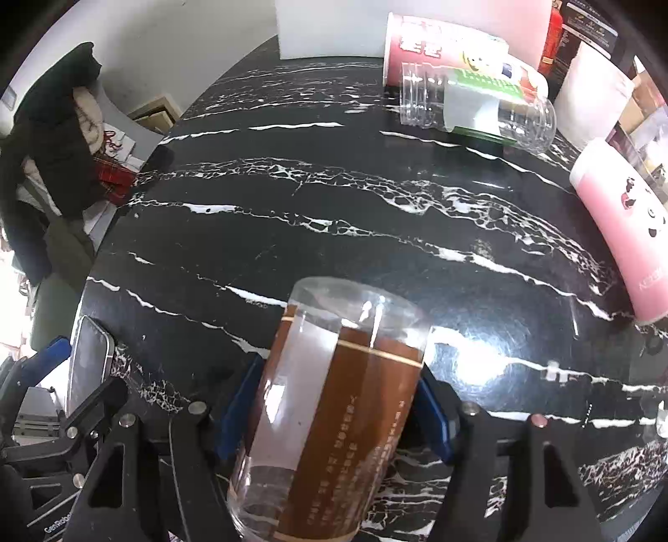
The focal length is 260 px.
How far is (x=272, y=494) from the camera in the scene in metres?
0.062

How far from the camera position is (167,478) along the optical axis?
0.118m

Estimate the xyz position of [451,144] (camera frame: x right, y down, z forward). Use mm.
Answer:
(97, -117, 168)

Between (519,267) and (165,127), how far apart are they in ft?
3.479

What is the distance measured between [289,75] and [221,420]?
14.05 inches

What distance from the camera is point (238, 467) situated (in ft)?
0.227

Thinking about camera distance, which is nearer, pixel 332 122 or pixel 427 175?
pixel 427 175

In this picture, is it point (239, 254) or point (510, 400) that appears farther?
point (239, 254)

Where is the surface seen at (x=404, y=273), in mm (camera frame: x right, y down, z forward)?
(41, -8, 142)

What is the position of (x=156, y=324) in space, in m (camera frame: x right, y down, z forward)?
(-0.129, 0.027, 0.155)

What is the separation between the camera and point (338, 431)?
0.070m

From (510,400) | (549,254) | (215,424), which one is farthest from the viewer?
(549,254)

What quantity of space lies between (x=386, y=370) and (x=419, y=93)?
18.1 centimetres

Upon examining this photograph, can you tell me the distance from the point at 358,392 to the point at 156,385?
153mm

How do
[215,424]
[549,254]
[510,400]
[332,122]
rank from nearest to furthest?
[215,424]
[510,400]
[549,254]
[332,122]

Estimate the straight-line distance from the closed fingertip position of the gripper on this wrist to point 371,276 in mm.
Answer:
50

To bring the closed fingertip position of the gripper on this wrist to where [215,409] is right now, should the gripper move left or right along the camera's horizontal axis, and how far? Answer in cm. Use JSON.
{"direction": "left", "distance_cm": 3.9}

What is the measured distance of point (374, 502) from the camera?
104 millimetres

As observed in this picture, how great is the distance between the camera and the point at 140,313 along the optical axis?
0.161 metres

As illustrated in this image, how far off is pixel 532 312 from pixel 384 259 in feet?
0.333

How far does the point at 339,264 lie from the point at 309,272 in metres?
0.018

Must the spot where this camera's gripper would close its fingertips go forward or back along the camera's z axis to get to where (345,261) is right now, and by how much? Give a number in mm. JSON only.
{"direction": "forward", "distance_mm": 20}

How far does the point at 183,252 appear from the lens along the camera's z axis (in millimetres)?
170

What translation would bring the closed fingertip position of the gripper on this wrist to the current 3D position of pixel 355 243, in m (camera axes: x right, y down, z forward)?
(0.013, -0.063, 0.022)

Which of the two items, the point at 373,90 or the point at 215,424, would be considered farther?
the point at 373,90

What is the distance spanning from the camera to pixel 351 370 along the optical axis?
75mm

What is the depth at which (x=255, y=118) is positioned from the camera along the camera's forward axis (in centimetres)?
21.2
